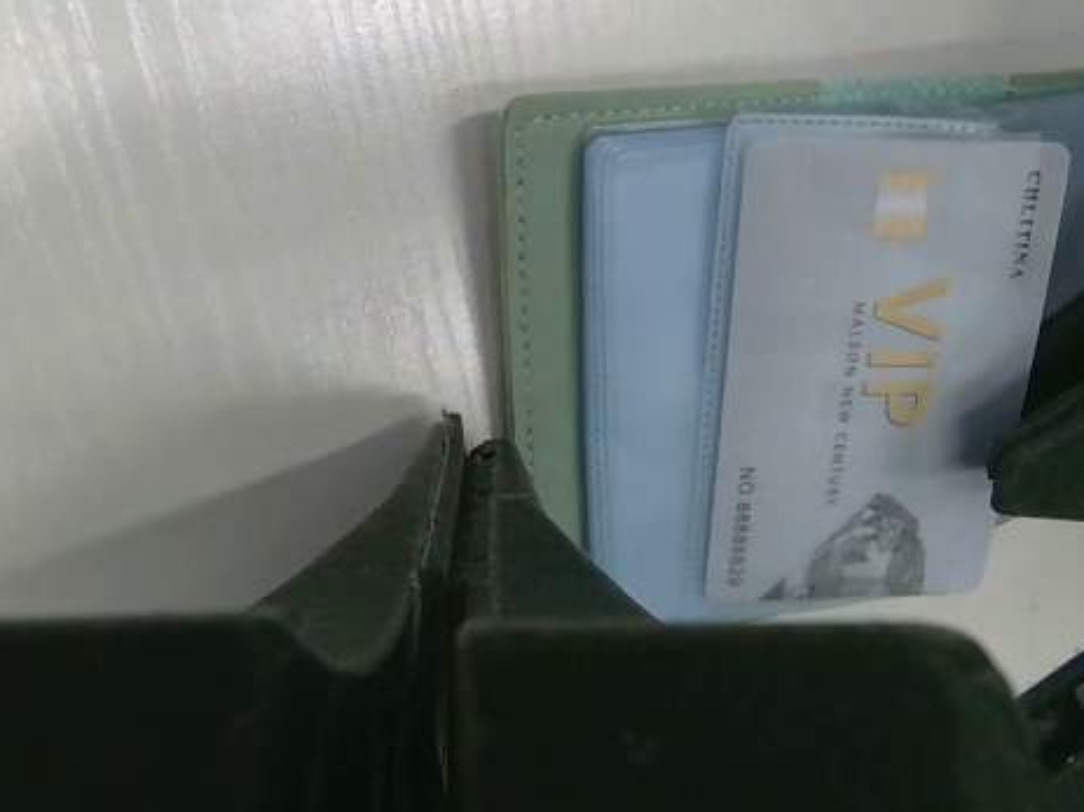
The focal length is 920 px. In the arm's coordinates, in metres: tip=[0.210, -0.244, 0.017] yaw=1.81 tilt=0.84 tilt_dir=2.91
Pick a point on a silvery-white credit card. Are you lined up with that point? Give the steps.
Silvery-white credit card: at (893, 270)
Going straight down, the gripper lands at: (466, 452)
Gap right in the picture ≈ 0.063 m
Gap up in the picture ≈ 0.030 m
Picture right, in the arm's axes = (cos(yaw), sin(yaw)) = (cos(1.81), sin(1.81)) = (-0.237, 0.972)
Picture up, in the arm's axes = (-sin(yaw), cos(yaw)) = (-0.972, -0.237)
Move = gap right × picture right + gap up × picture up = 0.063 × (-0.237, 0.972) + 0.030 × (-0.972, -0.237) = (-0.044, 0.054) m
Goal = tip + move = (0.210, -0.244) + (-0.044, 0.054) = (0.166, -0.190) m
Length of the move = √((-0.044)² + 0.054²) = 0.070 m
Lined up (within 0.02 m)? 0.070 ≥ 0.02, so no
